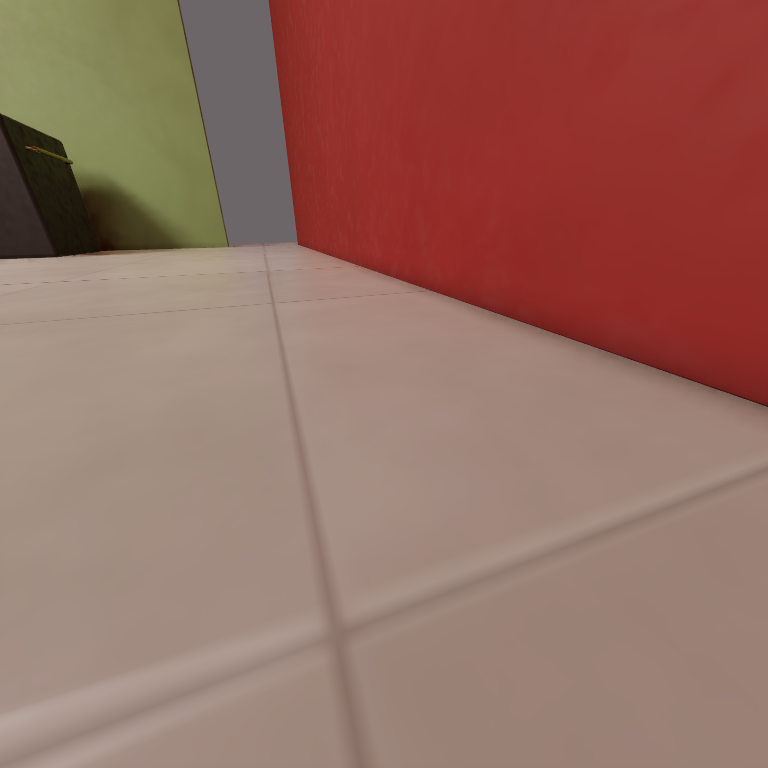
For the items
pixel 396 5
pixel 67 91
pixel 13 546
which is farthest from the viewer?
pixel 67 91

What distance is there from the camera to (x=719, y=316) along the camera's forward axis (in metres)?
0.218

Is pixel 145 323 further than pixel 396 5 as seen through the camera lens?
No

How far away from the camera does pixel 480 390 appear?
9.08 inches

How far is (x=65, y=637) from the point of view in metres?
0.093

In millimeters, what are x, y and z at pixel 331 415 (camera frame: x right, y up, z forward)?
(-33, -20, 203)

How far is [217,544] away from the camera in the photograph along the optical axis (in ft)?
0.395

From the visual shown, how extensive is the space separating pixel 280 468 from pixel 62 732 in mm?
95

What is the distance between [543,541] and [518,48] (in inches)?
18.43

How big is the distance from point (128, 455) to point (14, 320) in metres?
0.480

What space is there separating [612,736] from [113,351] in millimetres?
419

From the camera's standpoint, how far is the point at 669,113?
0.742ft

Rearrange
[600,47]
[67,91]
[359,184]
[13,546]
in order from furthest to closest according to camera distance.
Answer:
[67,91]
[359,184]
[600,47]
[13,546]

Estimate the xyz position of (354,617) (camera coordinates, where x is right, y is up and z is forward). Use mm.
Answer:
(-9, -70, 97)

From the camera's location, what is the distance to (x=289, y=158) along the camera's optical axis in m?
2.323

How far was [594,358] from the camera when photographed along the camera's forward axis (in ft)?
0.928

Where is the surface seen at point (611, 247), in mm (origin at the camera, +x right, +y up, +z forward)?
(196, 117, 278)

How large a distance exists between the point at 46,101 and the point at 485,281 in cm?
298.0

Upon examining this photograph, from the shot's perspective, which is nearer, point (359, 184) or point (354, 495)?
point (354, 495)

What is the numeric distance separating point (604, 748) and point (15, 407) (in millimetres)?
339

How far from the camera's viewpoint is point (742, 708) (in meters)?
0.077

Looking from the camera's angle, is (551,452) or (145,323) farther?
(145,323)

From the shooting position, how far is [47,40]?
1.806 m
